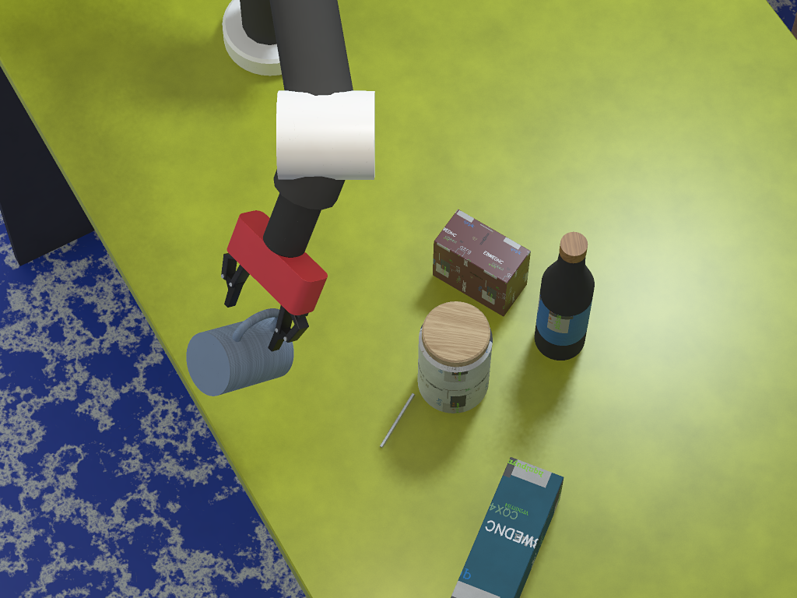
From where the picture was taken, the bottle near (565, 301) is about 2.51 m away.
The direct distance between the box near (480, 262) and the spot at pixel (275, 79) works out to 0.40 m.
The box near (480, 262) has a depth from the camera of 2.60 m.
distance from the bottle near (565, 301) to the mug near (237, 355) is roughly 0.37 m
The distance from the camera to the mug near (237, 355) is 2.44 m.
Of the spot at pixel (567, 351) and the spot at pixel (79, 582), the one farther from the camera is the spot at pixel (79, 582).
